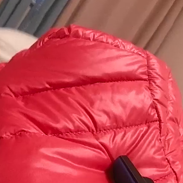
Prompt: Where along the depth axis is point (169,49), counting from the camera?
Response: 1.606 metres, roughly.

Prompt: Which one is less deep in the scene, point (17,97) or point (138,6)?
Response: Point (17,97) is the nearer one.

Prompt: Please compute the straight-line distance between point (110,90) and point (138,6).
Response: roughly 1.541 metres

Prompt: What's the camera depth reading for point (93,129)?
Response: The depth is 0.117 metres.

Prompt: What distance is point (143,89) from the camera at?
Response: Maybe 0.137 metres.

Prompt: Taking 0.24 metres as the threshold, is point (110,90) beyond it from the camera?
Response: no

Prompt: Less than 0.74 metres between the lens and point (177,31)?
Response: no

